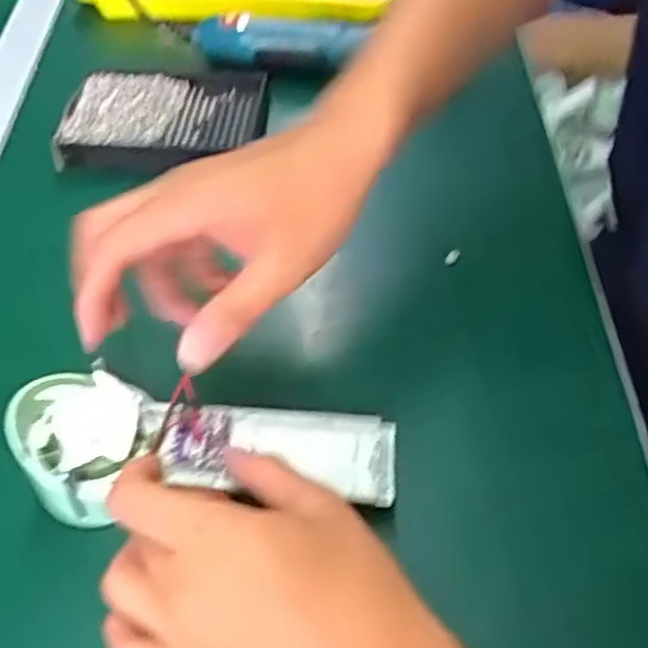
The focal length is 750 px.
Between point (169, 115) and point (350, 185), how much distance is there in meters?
0.259

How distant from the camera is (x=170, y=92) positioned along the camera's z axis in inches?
22.30

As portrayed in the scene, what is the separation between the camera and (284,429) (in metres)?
0.364

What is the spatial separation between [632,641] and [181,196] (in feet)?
0.886

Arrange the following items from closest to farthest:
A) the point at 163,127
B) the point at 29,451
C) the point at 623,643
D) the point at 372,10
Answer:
the point at 623,643 < the point at 29,451 < the point at 163,127 < the point at 372,10

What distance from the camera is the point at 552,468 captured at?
361 mm

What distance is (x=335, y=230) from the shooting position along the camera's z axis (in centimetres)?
33.6

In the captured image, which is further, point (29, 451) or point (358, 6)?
point (358, 6)

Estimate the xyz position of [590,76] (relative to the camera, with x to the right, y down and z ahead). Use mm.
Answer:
(397, -368, 1154)

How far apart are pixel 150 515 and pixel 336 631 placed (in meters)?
0.087

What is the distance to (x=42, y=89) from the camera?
1.974 feet

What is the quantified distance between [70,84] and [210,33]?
11.9 cm

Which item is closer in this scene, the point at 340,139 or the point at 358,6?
the point at 340,139

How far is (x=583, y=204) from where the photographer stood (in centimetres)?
114.2

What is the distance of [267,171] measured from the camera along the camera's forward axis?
333 mm

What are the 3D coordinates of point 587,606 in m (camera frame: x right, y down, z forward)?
(0.115, 0.123, 0.323)

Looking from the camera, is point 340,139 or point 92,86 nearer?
point 340,139

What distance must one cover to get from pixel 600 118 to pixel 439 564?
3.260 ft

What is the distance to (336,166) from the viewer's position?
33.9 centimetres

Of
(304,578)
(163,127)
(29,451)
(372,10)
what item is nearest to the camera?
(304,578)

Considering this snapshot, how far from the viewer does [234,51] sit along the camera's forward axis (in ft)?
1.921

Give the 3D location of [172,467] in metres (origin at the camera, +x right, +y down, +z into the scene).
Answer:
(-0.071, 0.067, 0.346)

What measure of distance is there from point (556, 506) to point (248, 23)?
16.98 inches
